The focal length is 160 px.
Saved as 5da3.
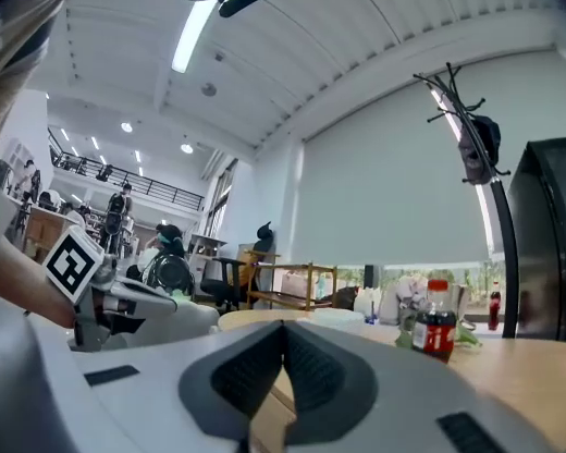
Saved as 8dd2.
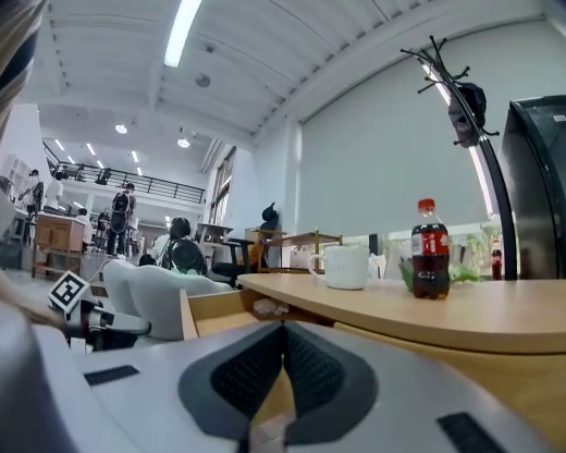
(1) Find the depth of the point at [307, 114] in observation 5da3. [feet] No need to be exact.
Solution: Somewhere near 7 feet.
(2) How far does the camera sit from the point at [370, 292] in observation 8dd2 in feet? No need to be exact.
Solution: 1 foot, roughly.
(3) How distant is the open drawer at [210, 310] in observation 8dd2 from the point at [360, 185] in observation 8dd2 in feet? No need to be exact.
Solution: My estimate is 5 feet.
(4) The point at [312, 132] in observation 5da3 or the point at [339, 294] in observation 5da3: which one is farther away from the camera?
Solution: It's the point at [312, 132] in observation 5da3.
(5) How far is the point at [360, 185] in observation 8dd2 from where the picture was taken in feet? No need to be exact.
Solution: The camera is 5 feet from the point at [360, 185] in observation 8dd2.
